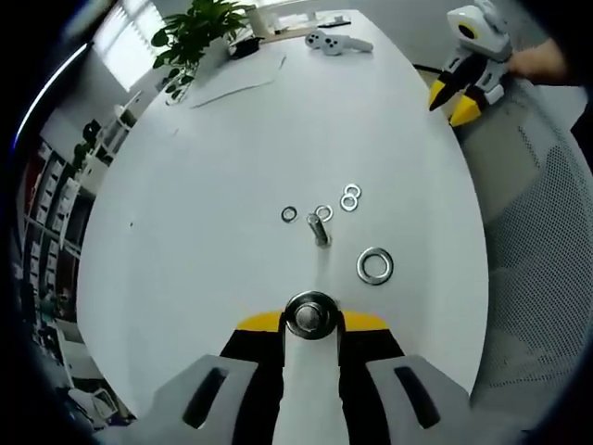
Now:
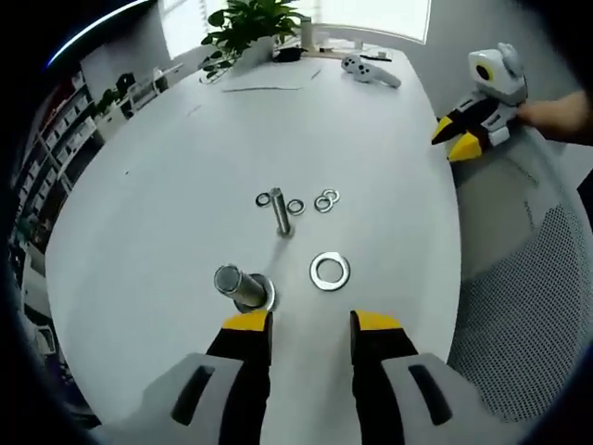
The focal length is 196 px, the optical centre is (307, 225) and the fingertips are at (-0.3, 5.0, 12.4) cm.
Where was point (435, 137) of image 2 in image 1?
[432, 104]
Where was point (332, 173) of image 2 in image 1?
[344, 167]
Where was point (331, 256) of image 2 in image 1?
[373, 251]
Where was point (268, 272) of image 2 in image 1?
[320, 283]
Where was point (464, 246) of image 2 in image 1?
[481, 200]
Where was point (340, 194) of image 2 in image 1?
[360, 187]
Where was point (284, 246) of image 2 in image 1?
[327, 255]
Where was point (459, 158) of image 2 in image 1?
[460, 122]
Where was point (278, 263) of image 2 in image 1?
[326, 273]
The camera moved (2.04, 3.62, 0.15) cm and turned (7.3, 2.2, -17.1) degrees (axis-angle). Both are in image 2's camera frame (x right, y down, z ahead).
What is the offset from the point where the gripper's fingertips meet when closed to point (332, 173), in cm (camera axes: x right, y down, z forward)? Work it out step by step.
Same point in image 1: (344, 167)
Lens distortion: small
With the camera's turn undone = (344, 167) rotated by (-7.3, -2.2, 17.1) degrees = (347, 205)
Disparity in y = 205 - 173 = 32 px
Pixels from centre = 205 - 225 = -20 px
Depth = (focal length × move down - pixels from centre × move ahead) / disparity = (196 × 3.62 - (-20) × 0.15) / 32 = (709.52 - (-3)) / 32 = 712.52 / 32 = 22.3 cm
Right of the camera ≈ 2.9 cm
Down from the camera ≈ -6.1 cm
Offset = (right, down, depth) - fingertips = (2.9, -6.1, 22.3) - (-0.3, 5.0, 12.4) = (3.2, -11.1, 9.9) cm
Is that point where the fingertips would close? no
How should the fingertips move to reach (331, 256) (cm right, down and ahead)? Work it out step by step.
Same point in image 1: (373, 251)
Lens distortion: small
With the camera's turn undone = (373, 251) rotated by (-7.3, -2.2, 17.1) degrees = (352, 294)
Disparity in y = 294 - 256 = 38 px
Pixels from centre = 294 - 225 = 69 px
Depth = (focal length × move down - pixels from centre × move ahead) / disparity = (196 × 3.62 - 69 × 0.15) / 38 = (709.52 - 10.35) / 38 = 699.17 / 38 = 18.4 cm
Right of the camera = (x - centre x) × depth / focal length = (331 - 307) × 18.4 / 196 = 2.3 cm
Down from the camera = (y - centre y) × depth / focal length = (256 - 225) × 18.4 / 196 = 2.9 cm
Offset = (right, down, depth) - fingertips = (2.3, 2.9, 18.4) - (-0.3, 5.0, 12.4) = (2.6, -2.1, 6.0) cm
Is that point where the fingertips would close? no
